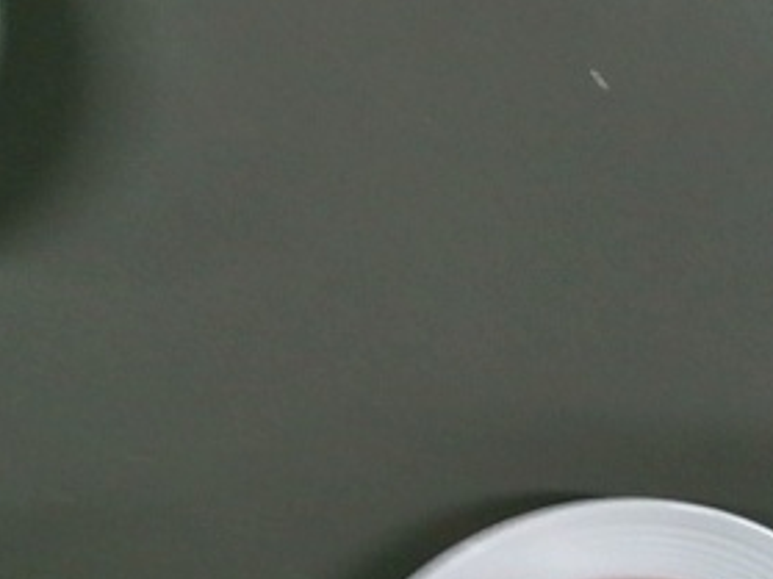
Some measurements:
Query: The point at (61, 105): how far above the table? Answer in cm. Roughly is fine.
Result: 0 centimeters
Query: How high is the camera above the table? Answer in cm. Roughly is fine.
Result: 38 centimeters
